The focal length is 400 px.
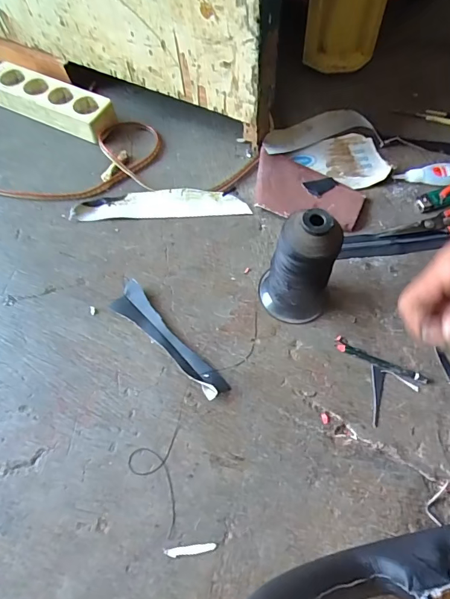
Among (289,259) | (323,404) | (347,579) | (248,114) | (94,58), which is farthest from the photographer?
(94,58)

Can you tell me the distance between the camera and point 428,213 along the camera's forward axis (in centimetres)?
52.0

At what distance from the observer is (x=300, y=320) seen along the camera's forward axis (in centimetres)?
45.4

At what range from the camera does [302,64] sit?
25.18 inches

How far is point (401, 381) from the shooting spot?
424mm

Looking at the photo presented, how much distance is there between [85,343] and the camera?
0.443 meters

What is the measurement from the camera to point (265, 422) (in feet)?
1.331

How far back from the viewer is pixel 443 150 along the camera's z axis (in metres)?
0.572

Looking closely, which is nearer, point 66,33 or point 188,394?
point 188,394

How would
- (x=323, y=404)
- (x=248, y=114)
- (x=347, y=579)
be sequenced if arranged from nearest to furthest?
(x=347, y=579) → (x=323, y=404) → (x=248, y=114)

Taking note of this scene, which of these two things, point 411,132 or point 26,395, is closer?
point 26,395

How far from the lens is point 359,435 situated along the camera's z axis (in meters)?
0.402

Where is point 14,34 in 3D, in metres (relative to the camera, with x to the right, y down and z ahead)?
(-0.319, -0.401, 0.606)

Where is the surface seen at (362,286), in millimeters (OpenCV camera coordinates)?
(164, -15, 478)

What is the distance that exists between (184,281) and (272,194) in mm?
163

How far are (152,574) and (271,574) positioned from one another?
103 mm

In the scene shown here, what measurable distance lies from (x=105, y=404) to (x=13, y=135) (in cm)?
42.1

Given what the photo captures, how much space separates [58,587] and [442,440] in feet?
1.246

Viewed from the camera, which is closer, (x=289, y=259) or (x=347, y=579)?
(x=347, y=579)

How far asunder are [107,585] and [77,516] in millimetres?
63

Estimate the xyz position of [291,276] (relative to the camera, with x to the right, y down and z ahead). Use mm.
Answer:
(65, -22, 392)

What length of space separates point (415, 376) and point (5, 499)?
1.390ft

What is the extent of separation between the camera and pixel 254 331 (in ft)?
1.474
